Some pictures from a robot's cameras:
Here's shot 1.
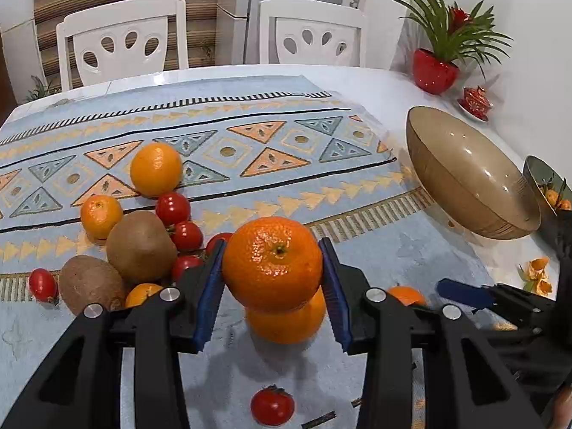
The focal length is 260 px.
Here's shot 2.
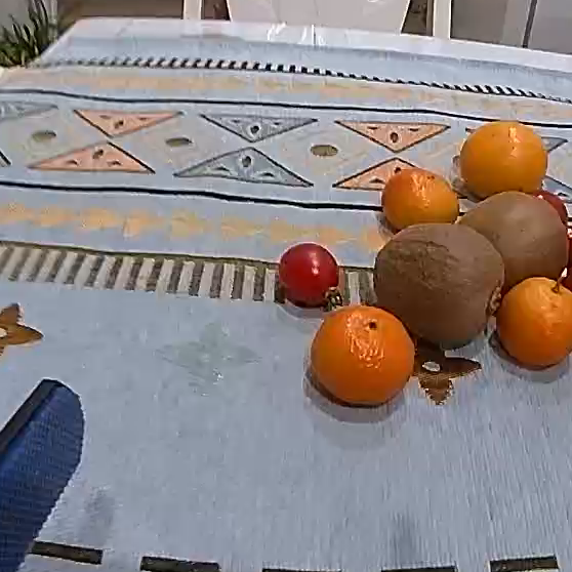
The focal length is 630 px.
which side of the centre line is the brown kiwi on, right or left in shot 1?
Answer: left
